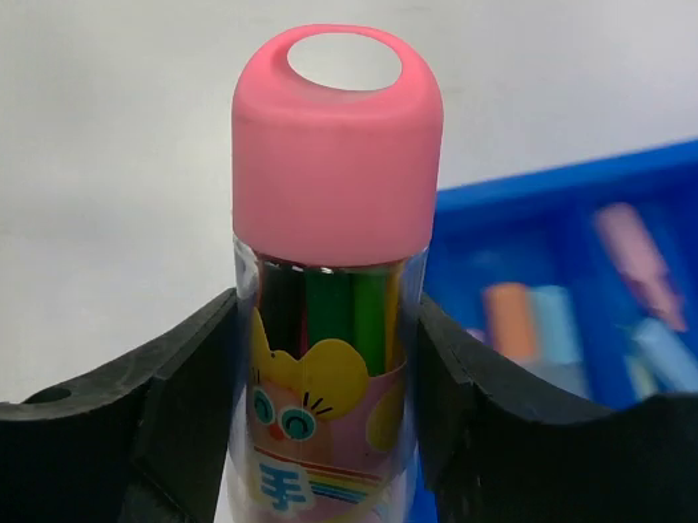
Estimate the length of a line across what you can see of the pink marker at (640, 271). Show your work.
True span: about 2.4 cm
Edges: (627, 279), (663, 258)
Apparent span = sqrt((663 - 627)^2 + (279 - 258)^2) = 42 px
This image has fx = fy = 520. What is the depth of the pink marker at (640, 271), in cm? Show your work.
Depth = focal length * true span / apparent span = 520 * 2.4 / 42 = 29.7 cm
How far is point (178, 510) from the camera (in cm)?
8.6
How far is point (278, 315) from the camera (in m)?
0.103
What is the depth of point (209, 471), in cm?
10.5
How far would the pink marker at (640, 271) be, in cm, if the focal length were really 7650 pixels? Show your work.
Depth = focal length * true span / apparent span = 7650 * 2.4 / 42 = 437.1 cm
